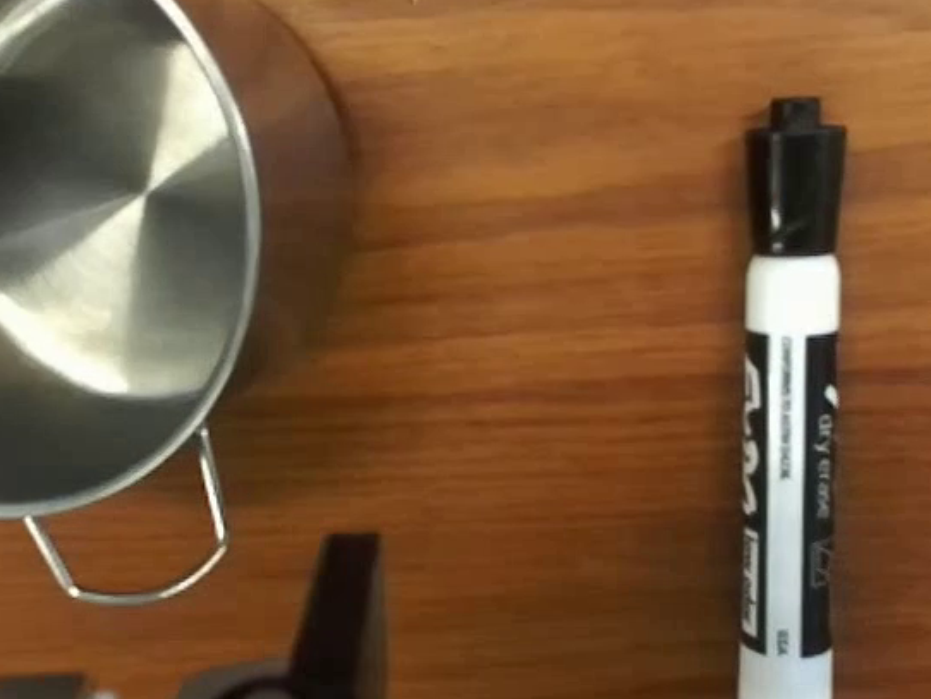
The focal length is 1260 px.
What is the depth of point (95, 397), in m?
0.258
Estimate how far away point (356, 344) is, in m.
0.279
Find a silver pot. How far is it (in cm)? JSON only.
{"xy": [292, 174], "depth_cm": 21.9}
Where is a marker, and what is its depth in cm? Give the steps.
Position in the image: (792, 459)
Edge pixels: (741, 413), (838, 415)
Apparent size = sqrt((838 - 741)**2 + (415 - 413)**2) = 97 px
True size ~ 1.9 cm
Distance = focal length * true size / apparent size = 1260 * 1.9 / 97 = 24.7 cm
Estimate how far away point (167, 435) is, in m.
0.219
